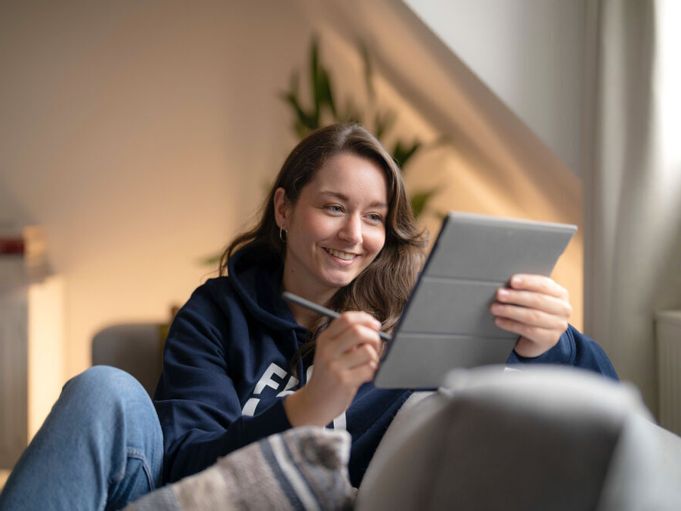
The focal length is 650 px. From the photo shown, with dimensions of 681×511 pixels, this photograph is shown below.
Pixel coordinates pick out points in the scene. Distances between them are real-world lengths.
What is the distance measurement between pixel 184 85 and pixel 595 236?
181 centimetres

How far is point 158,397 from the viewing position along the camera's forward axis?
1204 millimetres

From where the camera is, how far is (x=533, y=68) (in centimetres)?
162

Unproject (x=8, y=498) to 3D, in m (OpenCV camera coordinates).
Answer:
(-0.39, 0.28, 0.76)

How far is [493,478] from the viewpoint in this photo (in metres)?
0.59

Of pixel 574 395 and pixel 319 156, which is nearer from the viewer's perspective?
pixel 574 395

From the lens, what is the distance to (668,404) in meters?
1.42

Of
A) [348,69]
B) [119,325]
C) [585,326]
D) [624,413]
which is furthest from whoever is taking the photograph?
[348,69]

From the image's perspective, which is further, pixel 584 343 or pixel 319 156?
pixel 319 156

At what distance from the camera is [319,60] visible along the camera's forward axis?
2.66 meters

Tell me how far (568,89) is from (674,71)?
269mm

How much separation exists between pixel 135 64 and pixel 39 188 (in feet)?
2.09

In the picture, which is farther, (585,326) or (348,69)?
(348,69)

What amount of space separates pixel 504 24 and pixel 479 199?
123 cm

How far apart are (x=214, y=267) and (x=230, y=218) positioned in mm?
213

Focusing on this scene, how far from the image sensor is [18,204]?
8.65ft

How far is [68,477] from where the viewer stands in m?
0.78

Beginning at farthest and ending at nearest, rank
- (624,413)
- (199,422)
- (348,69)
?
(348,69)
(199,422)
(624,413)

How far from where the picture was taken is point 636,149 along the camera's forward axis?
1426 mm

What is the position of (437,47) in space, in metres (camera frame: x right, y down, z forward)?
(0.26, -0.56, 1.76)

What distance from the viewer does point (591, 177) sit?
5.07 ft

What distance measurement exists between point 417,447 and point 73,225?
2.34m

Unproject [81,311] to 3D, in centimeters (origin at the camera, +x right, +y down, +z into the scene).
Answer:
(-106, 23, 266)
